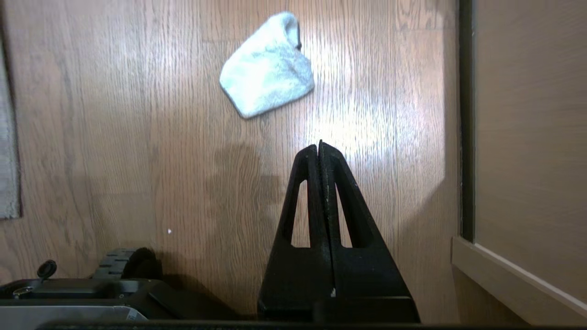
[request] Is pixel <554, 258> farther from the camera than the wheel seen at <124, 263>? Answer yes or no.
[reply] no
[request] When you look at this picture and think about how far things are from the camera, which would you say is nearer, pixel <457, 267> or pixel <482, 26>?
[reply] pixel <482, 26>
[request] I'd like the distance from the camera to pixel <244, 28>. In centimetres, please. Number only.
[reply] 57.9
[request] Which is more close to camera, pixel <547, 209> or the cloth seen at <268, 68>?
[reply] pixel <547, 209>
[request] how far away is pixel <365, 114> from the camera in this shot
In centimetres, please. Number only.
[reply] 58.6
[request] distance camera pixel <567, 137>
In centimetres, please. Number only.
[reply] 34.3
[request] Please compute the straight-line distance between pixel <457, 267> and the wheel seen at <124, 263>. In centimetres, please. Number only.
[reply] 60.7
